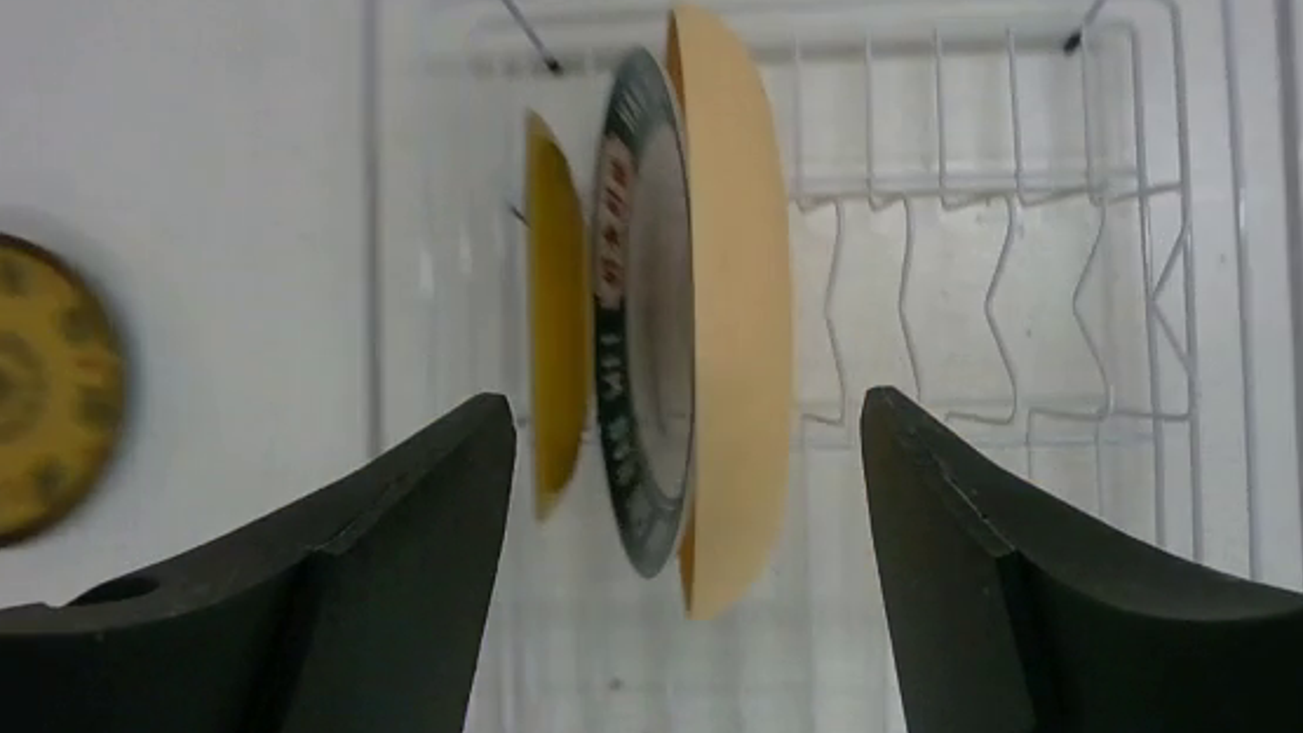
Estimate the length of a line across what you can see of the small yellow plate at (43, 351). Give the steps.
True span ≈ 12.8 cm
Edge pixels: (44, 252), (44, 525)
Span in pixels = 525 − 252 = 273 px
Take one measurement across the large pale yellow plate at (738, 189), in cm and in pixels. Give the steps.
True span ≈ 15.5 cm
Edge pixels: (726, 25), (740, 596)
Span in pixels = √((740 − 726)² + (596 − 25)²) = 571 px
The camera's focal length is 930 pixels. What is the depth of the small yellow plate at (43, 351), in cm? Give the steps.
Distance = focal length × true span / span in pixels = 930 × 12.8 / 273 = 43.6 cm
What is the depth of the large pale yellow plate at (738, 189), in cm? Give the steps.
Distance = focal length × true span / span in pixels = 930 × 15.5 / 571 = 25.2 cm
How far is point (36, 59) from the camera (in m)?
0.46
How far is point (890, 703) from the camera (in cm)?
40.1
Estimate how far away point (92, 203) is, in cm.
45.0
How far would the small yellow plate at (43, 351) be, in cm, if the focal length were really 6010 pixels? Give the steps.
Distance = focal length × true span / span in pixels = 6010 × 12.8 / 273 = 281.8 cm
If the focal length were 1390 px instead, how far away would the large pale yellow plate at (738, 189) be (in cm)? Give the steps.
Distance = focal length × true span / span in pixels = 1390 × 15.5 / 571 = 37.7 cm
